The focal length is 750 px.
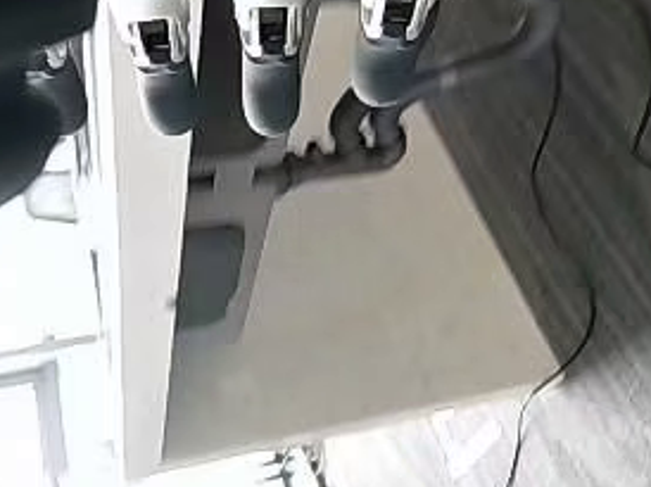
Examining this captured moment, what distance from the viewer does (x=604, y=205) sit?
3.606 ft

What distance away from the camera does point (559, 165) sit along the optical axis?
1.182 meters

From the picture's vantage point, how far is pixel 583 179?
1.134 metres

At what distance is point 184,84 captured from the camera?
0.166 metres

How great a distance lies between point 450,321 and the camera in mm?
1120

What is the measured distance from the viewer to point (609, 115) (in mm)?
1059

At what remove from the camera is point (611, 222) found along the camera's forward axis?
3.563 feet

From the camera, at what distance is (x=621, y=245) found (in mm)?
1076
